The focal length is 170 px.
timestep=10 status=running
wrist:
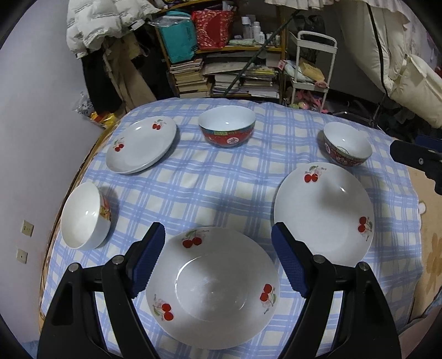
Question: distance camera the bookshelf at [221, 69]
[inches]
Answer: That's 34.0 inches.

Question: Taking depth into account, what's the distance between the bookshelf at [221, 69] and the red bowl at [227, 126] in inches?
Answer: Best guess: 29.3 inches.

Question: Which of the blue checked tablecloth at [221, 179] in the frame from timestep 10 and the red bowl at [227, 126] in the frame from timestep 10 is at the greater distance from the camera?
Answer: the red bowl

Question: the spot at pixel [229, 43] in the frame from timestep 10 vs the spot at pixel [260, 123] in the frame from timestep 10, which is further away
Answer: Looks like the spot at pixel [229, 43] in the frame from timestep 10.

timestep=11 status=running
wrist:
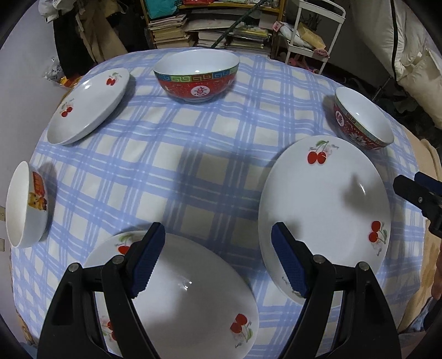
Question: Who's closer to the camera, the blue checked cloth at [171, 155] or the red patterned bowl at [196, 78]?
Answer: The red patterned bowl is closest.

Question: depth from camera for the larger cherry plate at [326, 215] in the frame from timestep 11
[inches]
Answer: Roughly 6.4 inches from the viewpoint.

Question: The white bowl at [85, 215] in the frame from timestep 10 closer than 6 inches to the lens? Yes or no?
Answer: no

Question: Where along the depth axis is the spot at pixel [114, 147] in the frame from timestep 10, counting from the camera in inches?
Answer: The spot at pixel [114, 147] in the frame from timestep 10 sits about 14.6 inches away.

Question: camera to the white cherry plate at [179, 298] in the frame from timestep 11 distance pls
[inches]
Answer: That's 5.2 inches.

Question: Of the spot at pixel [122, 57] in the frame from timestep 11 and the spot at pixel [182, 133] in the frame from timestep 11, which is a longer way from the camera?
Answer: The spot at pixel [122, 57] in the frame from timestep 11.

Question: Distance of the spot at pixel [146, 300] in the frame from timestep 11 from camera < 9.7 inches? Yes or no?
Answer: yes

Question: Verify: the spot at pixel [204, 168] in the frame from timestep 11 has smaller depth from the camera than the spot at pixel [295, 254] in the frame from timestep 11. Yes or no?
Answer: no

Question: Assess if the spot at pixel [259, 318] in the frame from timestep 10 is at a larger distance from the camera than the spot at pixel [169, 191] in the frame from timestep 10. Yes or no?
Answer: no

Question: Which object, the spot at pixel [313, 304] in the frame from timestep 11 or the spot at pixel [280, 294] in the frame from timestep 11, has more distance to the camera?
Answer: The spot at pixel [280, 294] in the frame from timestep 11, by depth.

